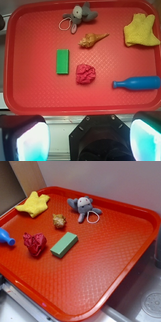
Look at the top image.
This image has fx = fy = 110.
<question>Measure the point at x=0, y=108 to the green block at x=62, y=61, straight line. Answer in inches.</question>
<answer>The 3D distance between the point at x=0, y=108 and the green block at x=62, y=61 comes to 9in.</answer>
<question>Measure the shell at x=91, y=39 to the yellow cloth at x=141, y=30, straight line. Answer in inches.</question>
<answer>The 3D distance between the shell at x=91, y=39 and the yellow cloth at x=141, y=30 comes to 5in.</answer>
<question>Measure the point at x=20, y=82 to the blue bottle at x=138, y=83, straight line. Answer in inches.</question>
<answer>The 3D distance between the point at x=20, y=82 and the blue bottle at x=138, y=83 comes to 12in.</answer>
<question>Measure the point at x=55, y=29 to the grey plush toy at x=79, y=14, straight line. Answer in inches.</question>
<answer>The 3D distance between the point at x=55, y=29 and the grey plush toy at x=79, y=14 comes to 3in.</answer>
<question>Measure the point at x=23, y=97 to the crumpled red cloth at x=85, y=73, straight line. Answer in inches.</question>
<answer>The 3D distance between the point at x=23, y=97 and the crumpled red cloth at x=85, y=73 comes to 7in.</answer>
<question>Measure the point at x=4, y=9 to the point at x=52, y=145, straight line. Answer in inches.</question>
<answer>The 3D distance between the point at x=4, y=9 and the point at x=52, y=145 comes to 16in.</answer>
